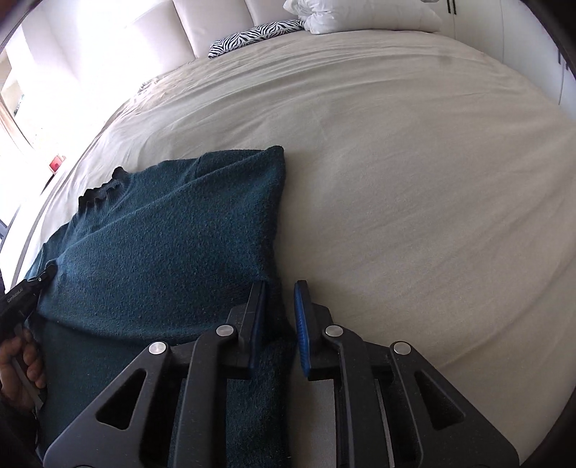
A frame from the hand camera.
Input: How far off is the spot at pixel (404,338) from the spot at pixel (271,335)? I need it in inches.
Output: 2.5 inches
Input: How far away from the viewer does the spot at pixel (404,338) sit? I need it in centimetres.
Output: 8.1 centimetres
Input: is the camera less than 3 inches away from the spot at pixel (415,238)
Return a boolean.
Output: false
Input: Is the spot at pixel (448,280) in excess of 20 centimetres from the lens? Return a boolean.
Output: false
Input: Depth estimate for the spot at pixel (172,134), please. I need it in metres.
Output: 0.279 metres
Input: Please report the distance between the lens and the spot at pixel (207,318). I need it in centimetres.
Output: 11.0 centimetres
